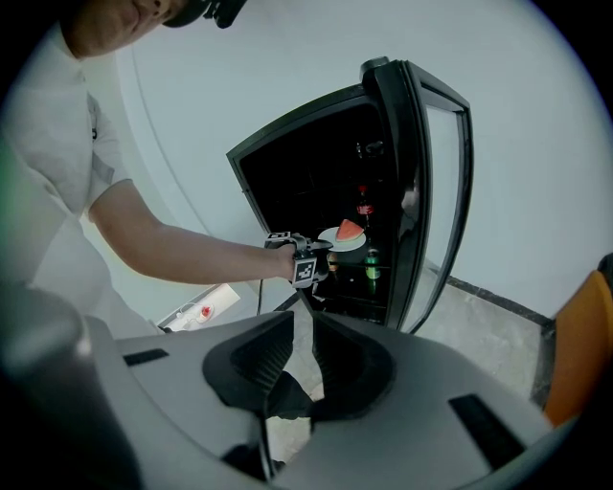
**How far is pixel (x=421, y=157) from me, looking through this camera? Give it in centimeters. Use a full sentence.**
The depth of pixel (x=421, y=157) is 13 cm.

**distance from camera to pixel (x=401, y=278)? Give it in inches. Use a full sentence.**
The range from the camera to pixel (x=401, y=278) is 10 in.

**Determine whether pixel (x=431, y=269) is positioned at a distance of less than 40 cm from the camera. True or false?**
False.

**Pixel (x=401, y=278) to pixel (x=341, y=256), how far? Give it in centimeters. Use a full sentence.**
The Euclidean distance from pixel (x=401, y=278) to pixel (x=341, y=256) measures 21 cm.

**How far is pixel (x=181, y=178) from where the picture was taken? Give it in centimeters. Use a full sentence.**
The camera is separated from pixel (x=181, y=178) by 50 cm.

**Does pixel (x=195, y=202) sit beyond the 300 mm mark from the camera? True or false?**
True.

